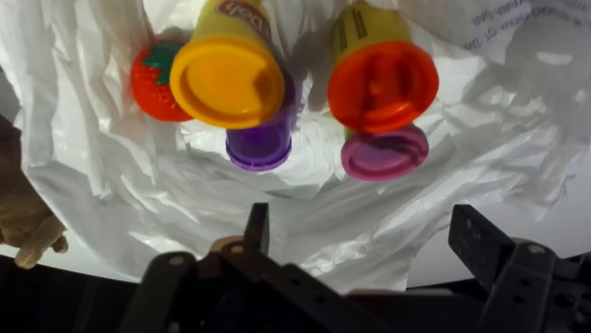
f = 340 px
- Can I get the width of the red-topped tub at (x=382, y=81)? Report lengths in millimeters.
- 45 mm
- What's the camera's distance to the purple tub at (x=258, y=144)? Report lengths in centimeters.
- 21.7 cm
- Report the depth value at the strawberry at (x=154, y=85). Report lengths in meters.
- 0.176 m
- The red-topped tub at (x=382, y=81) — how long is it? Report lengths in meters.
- 0.066 m
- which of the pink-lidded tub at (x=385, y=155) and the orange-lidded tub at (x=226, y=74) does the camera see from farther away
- The pink-lidded tub
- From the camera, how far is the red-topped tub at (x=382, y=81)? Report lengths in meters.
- 0.159 m
